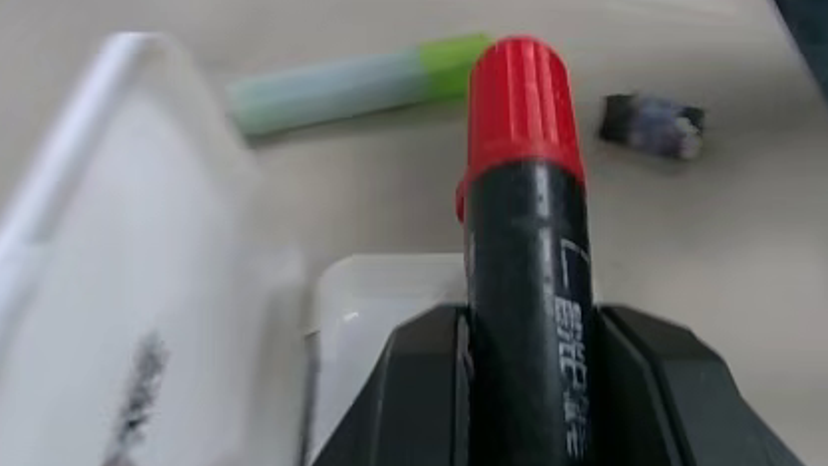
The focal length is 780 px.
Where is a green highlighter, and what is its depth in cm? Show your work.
Position in the image: (291, 98)
Edge pixels: (357, 58), (368, 113)
Span in pixels = √((368 - 357)² + (113 - 58)²) = 56 px
True span ≈ 2.1 cm
Distance from the camera = focal length · true span / span in pixels = 780 · 2.1 / 56 = 29.2 cm
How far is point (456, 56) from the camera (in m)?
0.29
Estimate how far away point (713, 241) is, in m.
0.26
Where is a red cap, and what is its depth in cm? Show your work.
Position in the image: (522, 118)
Edge pixels: (469, 130), (571, 114)
Span in pixels = √((571 - 469)² + (130 - 114)²) = 103 px
True span ≈ 1.6 cm
Distance from the camera = focal length · true span / span in pixels = 780 · 1.6 / 103 = 12.1 cm
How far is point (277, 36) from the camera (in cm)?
33.8
